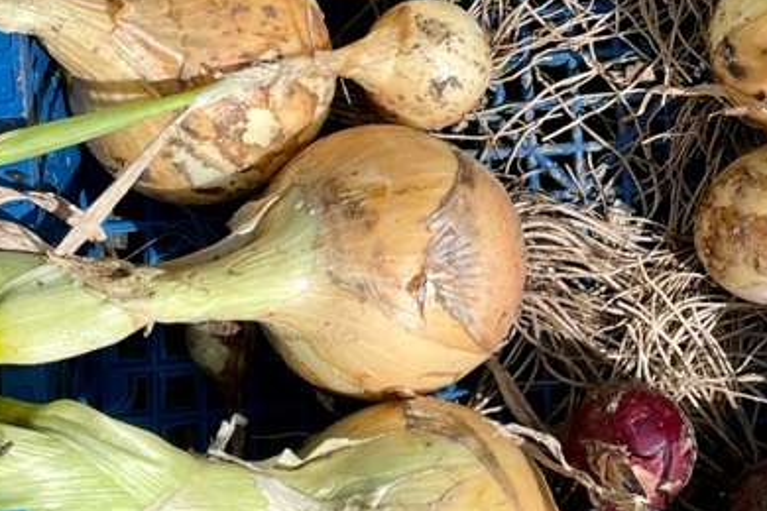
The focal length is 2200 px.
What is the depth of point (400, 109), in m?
0.68
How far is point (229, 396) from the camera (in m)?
0.69
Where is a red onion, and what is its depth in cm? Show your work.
Location: (630, 445)
Endpoints: (590, 392), (671, 498)
Apparent size = sqrt((671 - 590)^2 + (498 - 392)^2) = 133 px
Real size ≈ 3.9 cm
Distance = focal length * real size / apparent size = 2200 * 3.9 / 133 = 64.5 cm
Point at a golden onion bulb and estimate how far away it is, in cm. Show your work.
Location: (388, 260)
Endpoints: (317, 142), (459, 378)
Apparent size = sqrt((459 - 317)^2 + (378 - 142)^2) = 275 px
Real size ≈ 8.0 cm
Distance = focal length * real size / apparent size = 2200 * 8.0 / 275 = 64.0 cm
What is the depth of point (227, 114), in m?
0.65
